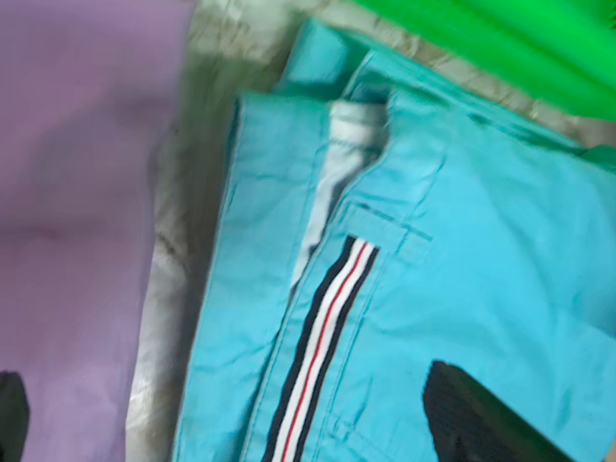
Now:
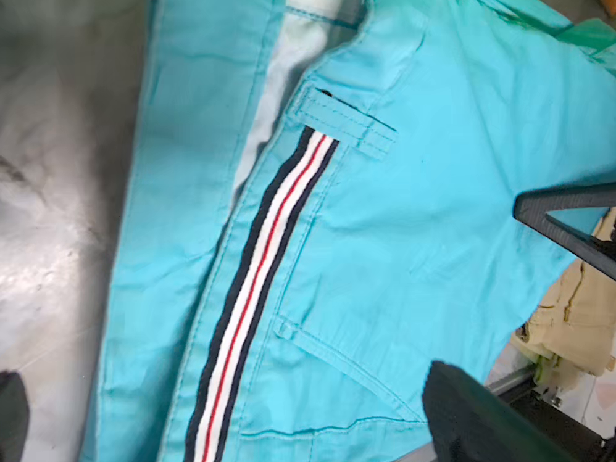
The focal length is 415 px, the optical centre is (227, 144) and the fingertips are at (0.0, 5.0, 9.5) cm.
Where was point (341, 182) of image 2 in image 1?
[384, 286]
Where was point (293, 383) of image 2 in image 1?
out of view
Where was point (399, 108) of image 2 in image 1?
[431, 219]
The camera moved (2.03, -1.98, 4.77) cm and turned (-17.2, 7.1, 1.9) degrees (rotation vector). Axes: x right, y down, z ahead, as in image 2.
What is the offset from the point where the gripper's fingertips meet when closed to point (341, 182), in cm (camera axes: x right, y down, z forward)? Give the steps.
Same point in image 1: (384, 286)
Lens distortion: small, but non-square pixels can throw off triangulation
Depth ~ 16.9 cm
Right of the camera ~ 4.6 cm
Down from the camera ~ 1.4 cm
Offset = (right, down, depth) - fingertips = (4.6, 1.4, 16.9) - (0.0, 5.0, 9.5) = (4.6, -3.6, 7.4) cm
Between the fingers? no
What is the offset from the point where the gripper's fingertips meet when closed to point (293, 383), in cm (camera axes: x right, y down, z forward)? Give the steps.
Same point in image 1: out of view, so can't triangulate
Depth ~ 18.5 cm
Right of the camera ~ 2.9 cm
Down from the camera ~ 10.0 cm
Offset = (right, down, depth) - fingertips = (2.9, 10.0, 18.5) - (0.0, 5.0, 9.5) = (2.9, 5.0, 9.0) cm
Between the fingers? no
